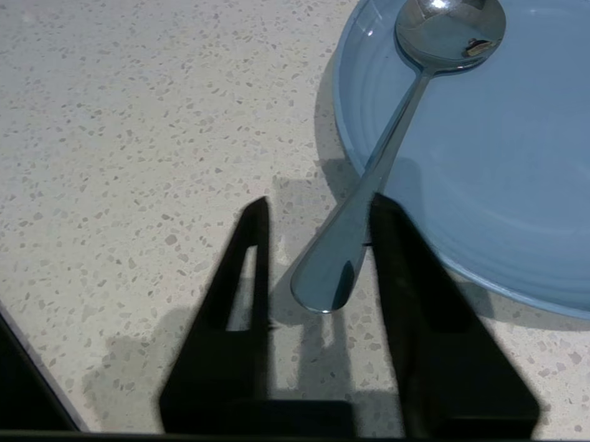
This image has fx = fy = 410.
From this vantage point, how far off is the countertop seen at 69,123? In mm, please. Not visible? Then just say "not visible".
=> 219
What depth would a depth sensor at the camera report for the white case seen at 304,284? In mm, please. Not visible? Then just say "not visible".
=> not visible
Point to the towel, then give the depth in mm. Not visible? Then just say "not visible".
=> not visible
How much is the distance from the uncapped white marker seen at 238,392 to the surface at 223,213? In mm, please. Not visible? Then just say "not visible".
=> not visible
